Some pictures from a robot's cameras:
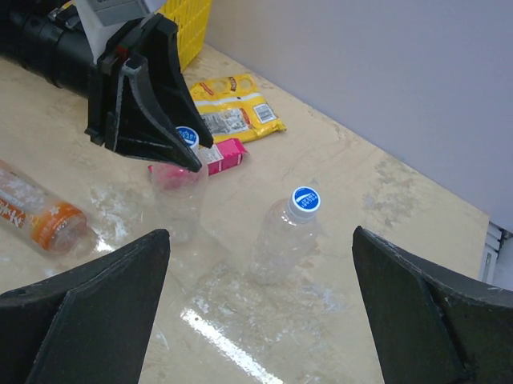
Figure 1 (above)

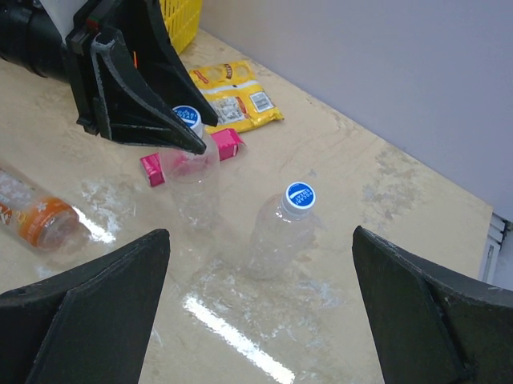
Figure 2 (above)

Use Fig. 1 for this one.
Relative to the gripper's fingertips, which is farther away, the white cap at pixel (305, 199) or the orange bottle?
The orange bottle.
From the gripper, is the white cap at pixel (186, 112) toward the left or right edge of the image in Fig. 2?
Left.
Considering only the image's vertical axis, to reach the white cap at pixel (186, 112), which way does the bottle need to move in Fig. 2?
Up.
